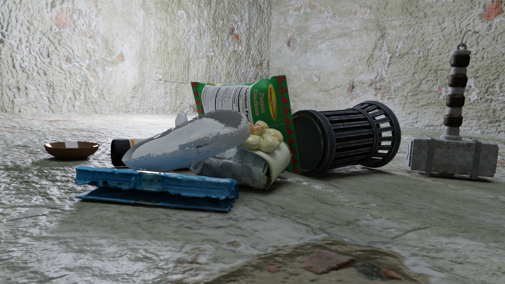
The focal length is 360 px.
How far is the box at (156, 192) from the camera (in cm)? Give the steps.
Endpoints: (75, 181), (238, 196)
Actual span ≈ 24.6 cm
Span in the image = √((238 − 75)² + (196 − 181)²) = 164 px
Depth = focal length × actual span / span in the image = 360 × 24.6 / 164 = 54.0 cm
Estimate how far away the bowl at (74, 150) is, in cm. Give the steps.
Endpoints: (44, 148), (98, 148)
Actual span ≈ 12.6 cm
Span in the image = 98 − 44 = 54 px
Depth = focal length × actual span / span in the image = 360 × 12.6 / 54 = 84.0 cm
